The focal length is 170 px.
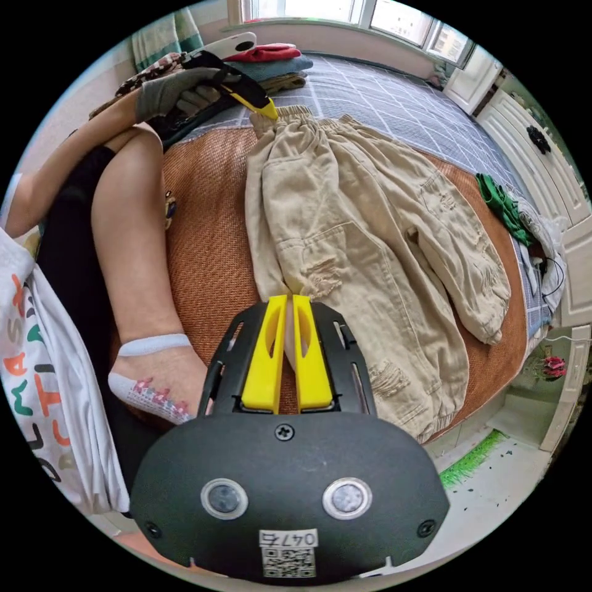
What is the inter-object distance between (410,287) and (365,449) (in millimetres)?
221

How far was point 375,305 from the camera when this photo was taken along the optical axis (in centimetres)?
19.9

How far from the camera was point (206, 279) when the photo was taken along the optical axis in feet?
0.676

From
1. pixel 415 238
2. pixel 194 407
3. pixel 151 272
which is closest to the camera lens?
pixel 194 407

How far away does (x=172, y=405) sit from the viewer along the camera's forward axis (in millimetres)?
130

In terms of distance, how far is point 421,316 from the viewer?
20.3 cm

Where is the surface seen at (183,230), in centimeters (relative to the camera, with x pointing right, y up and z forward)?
(-17.0, 10.6, 21.2)

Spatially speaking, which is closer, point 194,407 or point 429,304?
point 194,407

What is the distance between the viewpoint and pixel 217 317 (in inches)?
7.95

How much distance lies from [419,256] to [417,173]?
23.8cm

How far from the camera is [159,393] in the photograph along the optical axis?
12.8 cm

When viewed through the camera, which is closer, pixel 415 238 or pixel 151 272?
pixel 151 272

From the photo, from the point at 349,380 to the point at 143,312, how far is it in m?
0.215

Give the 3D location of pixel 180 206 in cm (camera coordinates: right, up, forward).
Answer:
(-18.8, 15.2, 21.6)

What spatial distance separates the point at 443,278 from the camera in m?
0.200

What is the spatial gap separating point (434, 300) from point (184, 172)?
0.459 meters

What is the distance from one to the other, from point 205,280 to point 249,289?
0.062 m

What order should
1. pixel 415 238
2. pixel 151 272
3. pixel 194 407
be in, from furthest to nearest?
1. pixel 415 238
2. pixel 151 272
3. pixel 194 407

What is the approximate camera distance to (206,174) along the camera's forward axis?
0.724ft

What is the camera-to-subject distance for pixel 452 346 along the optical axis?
0.660 feet

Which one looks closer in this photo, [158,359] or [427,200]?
[158,359]

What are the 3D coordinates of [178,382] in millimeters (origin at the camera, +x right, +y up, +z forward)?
(-122, -80, 141)

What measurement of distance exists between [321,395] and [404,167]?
43.7 cm
